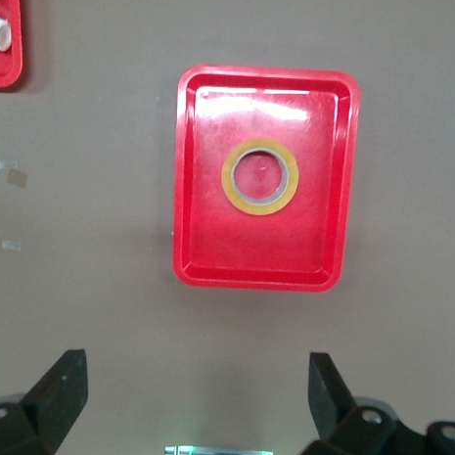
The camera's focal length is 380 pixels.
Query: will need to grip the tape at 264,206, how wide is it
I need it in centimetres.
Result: 11.8 centimetres
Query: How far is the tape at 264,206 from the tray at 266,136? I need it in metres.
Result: 0.108 metres
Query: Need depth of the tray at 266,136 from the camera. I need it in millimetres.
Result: 581 millimetres
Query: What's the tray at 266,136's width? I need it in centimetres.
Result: 26.1 centimetres
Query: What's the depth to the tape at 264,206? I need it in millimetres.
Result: 588 millimetres
